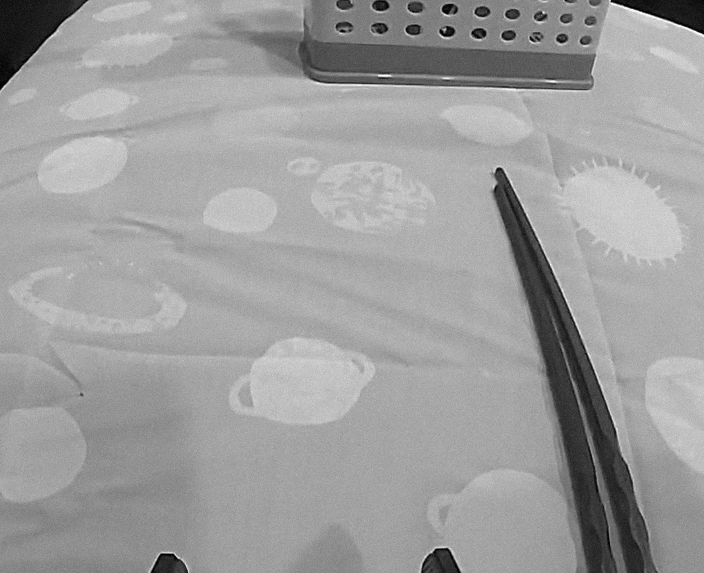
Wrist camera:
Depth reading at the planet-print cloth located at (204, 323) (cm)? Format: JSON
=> {"answer_cm": 20.2}
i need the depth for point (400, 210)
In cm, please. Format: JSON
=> {"answer_cm": 25.0}
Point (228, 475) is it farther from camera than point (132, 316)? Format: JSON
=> {"answer": false}
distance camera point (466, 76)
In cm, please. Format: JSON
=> {"answer_cm": 33.8}
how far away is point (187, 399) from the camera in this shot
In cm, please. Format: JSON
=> {"answer_cm": 18.0}
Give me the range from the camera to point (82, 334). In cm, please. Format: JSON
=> {"answer_cm": 19.5}
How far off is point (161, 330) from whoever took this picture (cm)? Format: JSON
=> {"answer_cm": 19.9}
